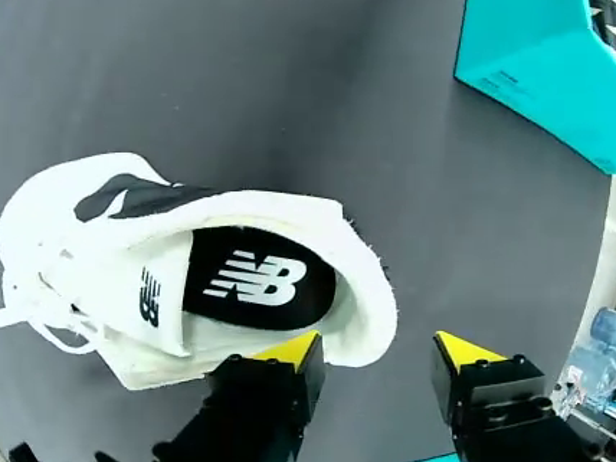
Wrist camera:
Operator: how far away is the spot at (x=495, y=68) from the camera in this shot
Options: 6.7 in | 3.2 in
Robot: 6.7 in
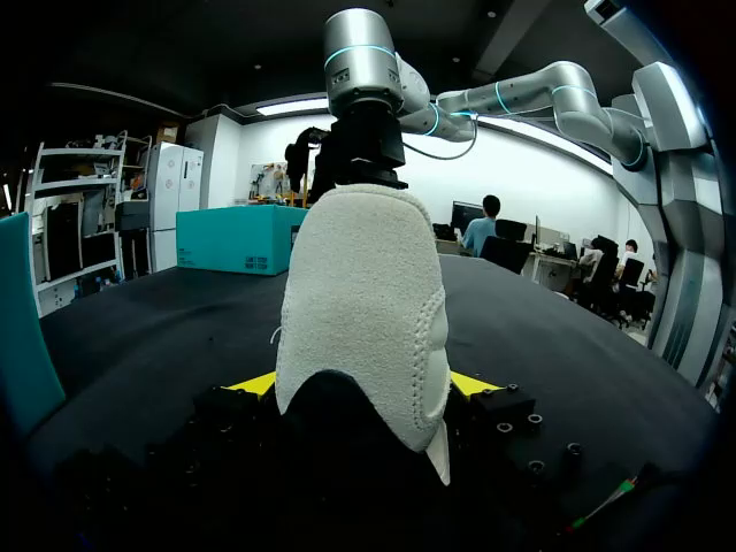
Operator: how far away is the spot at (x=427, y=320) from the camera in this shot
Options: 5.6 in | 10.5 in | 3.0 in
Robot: 3.0 in
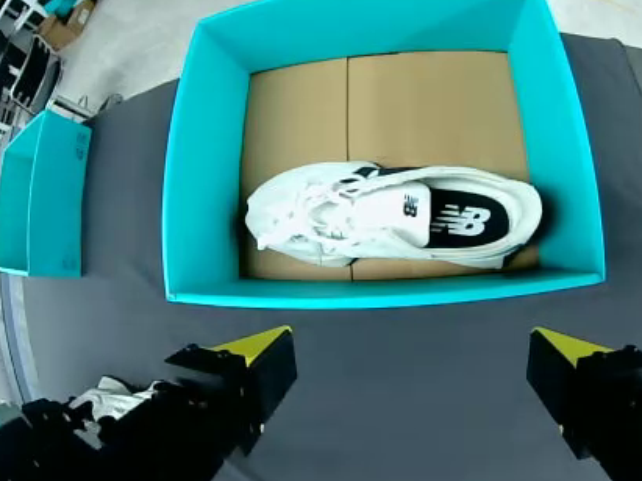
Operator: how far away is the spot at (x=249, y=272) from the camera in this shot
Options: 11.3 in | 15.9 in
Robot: 15.9 in
